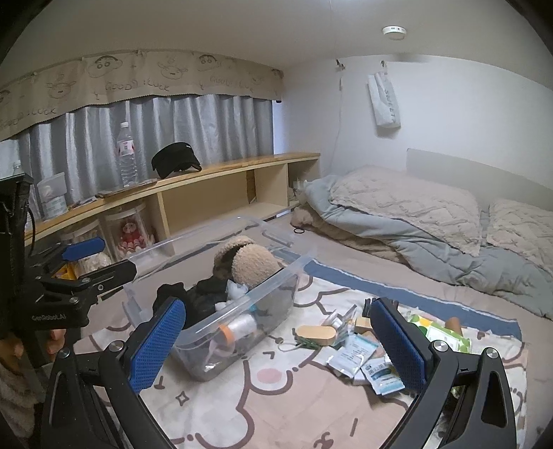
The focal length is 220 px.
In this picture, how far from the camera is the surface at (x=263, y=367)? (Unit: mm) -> I'd estimate 379mm.
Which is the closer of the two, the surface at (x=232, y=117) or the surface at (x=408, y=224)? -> The nearer one is the surface at (x=408, y=224).
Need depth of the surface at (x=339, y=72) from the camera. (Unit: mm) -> Roughly 1068mm.
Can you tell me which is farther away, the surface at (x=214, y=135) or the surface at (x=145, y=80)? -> Farther: the surface at (x=214, y=135)
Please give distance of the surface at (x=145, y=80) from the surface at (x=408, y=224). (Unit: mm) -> About 1260mm.
